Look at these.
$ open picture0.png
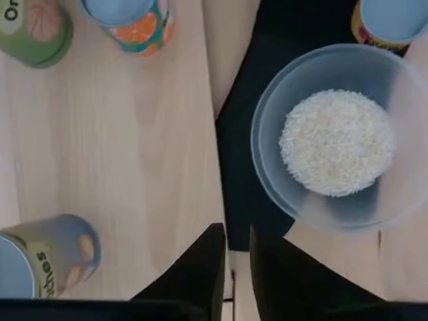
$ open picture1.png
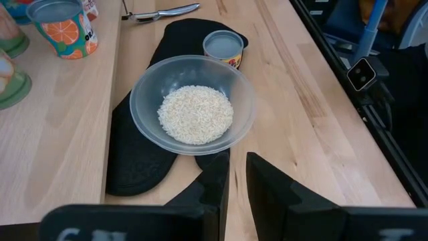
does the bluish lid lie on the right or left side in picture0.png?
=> Right
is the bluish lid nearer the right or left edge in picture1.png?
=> Left
